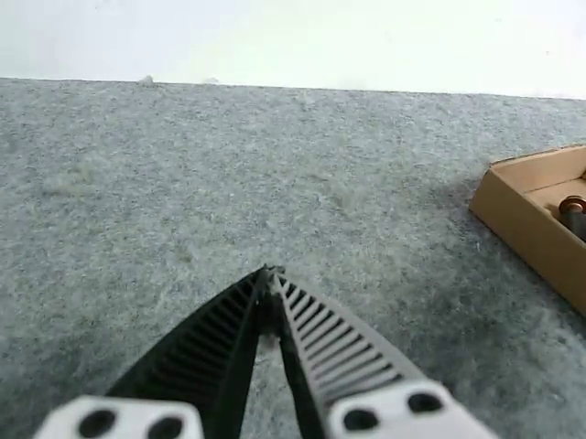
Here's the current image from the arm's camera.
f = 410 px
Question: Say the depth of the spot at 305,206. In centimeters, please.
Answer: 30.8cm or so.

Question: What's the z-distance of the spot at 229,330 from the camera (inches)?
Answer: It's roughly 4.1in from the lens.

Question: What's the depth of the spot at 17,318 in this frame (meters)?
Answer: The camera is 0.213m from the spot at 17,318.

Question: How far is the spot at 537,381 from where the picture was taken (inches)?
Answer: It's about 8.8in away.

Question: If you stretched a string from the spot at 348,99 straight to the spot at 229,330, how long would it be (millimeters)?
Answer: Looks like 385mm.

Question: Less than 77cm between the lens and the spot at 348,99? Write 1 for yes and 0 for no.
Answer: 1

